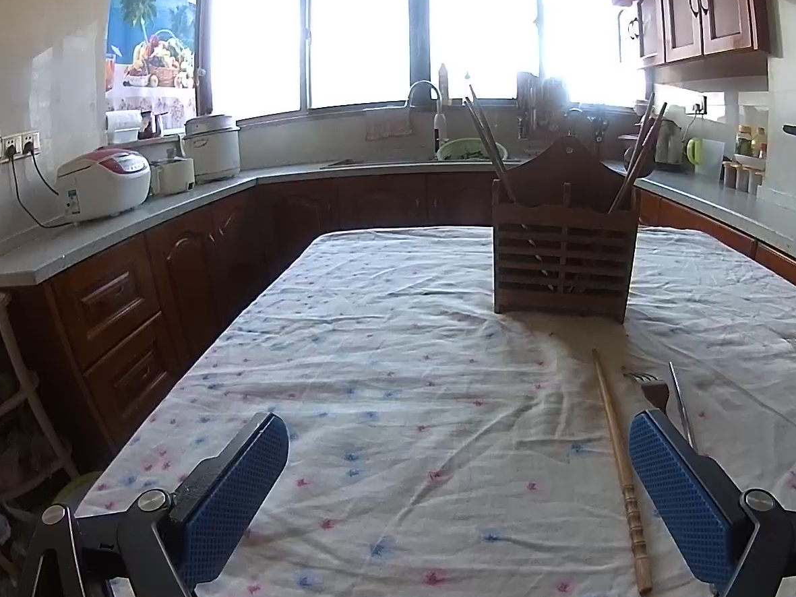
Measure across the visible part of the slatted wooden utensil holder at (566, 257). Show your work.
Physical size ~ 14.4 cm
Edges: (493, 229), (636, 239)
Size in the image = sqrt((636 - 493)**2 + (239 - 229)**2) = 143 px
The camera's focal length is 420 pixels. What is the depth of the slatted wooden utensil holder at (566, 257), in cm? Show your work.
Depth = focal length * physical size / size in the image = 420 * 14.4 / 143 = 42.3 cm
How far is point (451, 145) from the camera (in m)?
1.816
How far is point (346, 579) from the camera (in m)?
0.161
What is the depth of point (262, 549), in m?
0.172
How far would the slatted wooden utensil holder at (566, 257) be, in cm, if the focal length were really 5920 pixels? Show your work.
Depth = focal length * physical size / size in the image = 5920 * 14.4 / 143 = 596.1 cm
